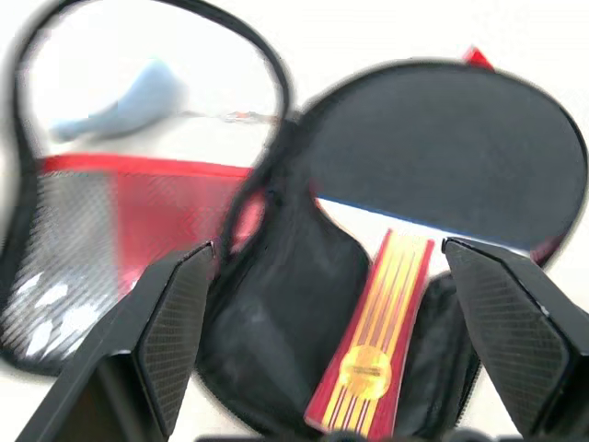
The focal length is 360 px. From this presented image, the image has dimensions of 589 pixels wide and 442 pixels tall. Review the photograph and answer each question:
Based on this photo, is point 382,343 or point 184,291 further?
point 382,343

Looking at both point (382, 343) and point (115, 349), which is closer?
point (115, 349)

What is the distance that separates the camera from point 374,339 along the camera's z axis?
0.169 m

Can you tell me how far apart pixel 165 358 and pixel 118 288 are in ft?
0.475

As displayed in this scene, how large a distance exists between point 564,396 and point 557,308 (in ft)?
0.049

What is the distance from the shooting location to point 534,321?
0.067 m

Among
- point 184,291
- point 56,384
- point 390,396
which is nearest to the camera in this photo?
point 56,384

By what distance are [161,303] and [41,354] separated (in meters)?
0.163

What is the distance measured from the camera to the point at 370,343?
0.167m

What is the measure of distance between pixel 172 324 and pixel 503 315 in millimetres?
69

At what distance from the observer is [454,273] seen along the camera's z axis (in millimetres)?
101

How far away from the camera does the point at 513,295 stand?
0.240ft

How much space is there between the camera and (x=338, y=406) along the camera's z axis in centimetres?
15.2

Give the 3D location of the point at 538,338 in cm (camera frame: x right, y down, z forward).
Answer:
(4.6, 2.2, 6.6)

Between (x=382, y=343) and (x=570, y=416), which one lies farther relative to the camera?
(x=382, y=343)

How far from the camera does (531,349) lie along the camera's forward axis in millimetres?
68

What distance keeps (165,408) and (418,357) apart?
13.1 centimetres

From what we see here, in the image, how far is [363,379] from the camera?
0.515ft

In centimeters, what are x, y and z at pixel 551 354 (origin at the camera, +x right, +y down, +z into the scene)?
(4.6, 2.4, 6.3)

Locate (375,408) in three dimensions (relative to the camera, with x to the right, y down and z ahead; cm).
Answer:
(3.6, 7.8, 15.0)

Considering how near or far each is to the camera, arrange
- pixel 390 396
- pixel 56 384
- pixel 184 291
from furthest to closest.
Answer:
pixel 390 396 → pixel 184 291 → pixel 56 384

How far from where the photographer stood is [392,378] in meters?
0.158

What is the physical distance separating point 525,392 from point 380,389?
0.093m
